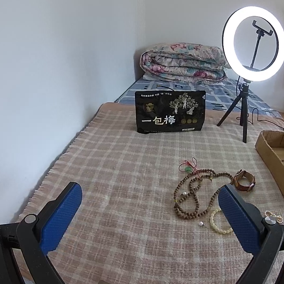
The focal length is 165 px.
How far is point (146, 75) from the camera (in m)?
1.258
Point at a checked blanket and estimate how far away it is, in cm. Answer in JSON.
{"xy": [121, 183], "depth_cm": 36.5}
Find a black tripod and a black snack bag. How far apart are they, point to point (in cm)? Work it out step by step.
Black tripod: pixel (244, 103), depth ≈ 49.3 cm
Black snack bag: pixel (171, 112), depth ≈ 53.0 cm
Difference in the image plane ≈ 26.2 cm
Depth difference = 53.0 − 49.3 = 3.7 cm
Straight-line distance = √(difference in the image plane² + depth difference²) = √(26.2² + 3.7²) = 26.5 cm
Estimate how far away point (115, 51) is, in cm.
80.7
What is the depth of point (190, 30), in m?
1.378
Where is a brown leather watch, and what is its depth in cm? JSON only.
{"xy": [244, 181], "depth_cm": 35.1}
